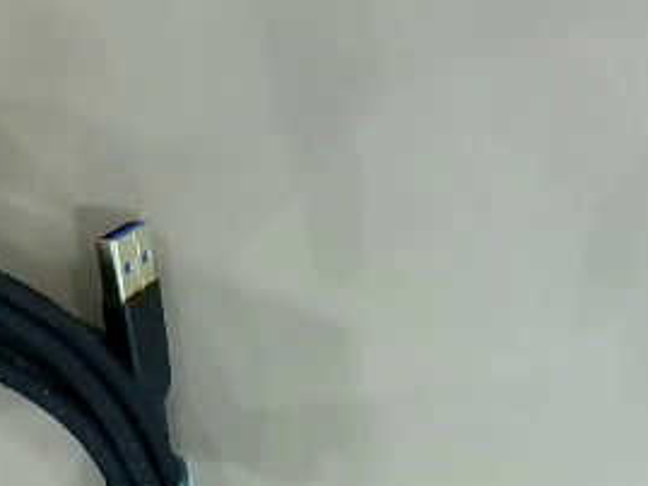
In this image, the depth of the spot at pixel (68, 465) is roughly 172mm.
The vector from the spot at pixel (495, 467) to the spot at pixel (275, 54) has a length of 100mm.
From the viewpoint of this photo, the spot at pixel (641, 78) is 171mm away.
Seen from the camera, the spot at pixel (292, 143) lies at a depth of 164mm.
The spot at pixel (622, 347) has a depth from the camera of 185mm.
A string stretched from the spot at pixel (68, 465) to the spot at pixel (292, 143) would measure 80mm.
